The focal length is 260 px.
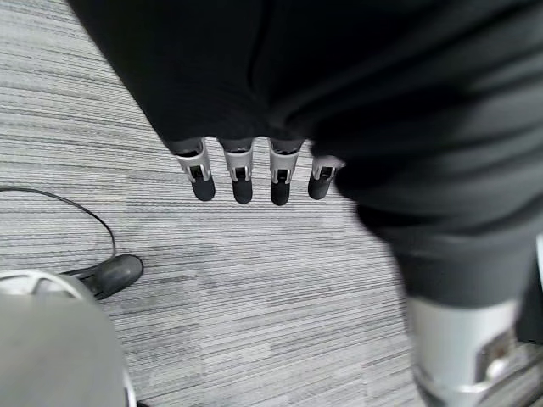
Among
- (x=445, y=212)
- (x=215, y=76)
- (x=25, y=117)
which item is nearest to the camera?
(x=445, y=212)

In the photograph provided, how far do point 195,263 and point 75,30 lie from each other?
1.960 ft

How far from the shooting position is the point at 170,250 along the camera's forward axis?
24.08 inches

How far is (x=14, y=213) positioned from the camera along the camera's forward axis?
51.6 centimetres

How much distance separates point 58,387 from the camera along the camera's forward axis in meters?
0.151

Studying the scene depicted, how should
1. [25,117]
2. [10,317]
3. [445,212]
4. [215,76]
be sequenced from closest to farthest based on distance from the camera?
[445,212] → [215,76] → [10,317] → [25,117]

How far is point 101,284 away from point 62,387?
0.438 m

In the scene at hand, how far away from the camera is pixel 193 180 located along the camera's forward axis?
0.489 feet

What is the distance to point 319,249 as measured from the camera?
0.786m

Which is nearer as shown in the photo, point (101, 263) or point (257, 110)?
point (257, 110)

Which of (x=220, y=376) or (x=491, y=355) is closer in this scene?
(x=491, y=355)

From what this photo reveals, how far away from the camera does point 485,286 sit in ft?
0.163

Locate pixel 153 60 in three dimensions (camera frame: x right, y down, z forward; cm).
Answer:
(-2.8, -3.6, 6.1)

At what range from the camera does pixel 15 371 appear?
14.8 centimetres

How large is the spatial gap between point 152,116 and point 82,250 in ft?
2.007

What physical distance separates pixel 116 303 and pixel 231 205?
1.074ft

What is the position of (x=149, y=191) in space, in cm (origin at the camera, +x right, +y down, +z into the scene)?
(-30.0, -6.5, 62.5)

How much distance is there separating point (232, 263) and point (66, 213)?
0.366m

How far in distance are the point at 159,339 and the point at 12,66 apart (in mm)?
654

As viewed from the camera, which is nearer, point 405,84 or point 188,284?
point 405,84

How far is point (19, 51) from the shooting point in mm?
547

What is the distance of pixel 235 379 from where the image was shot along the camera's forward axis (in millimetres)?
655

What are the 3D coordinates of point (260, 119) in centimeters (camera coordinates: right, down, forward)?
(-0.5, -3.1, 8.2)
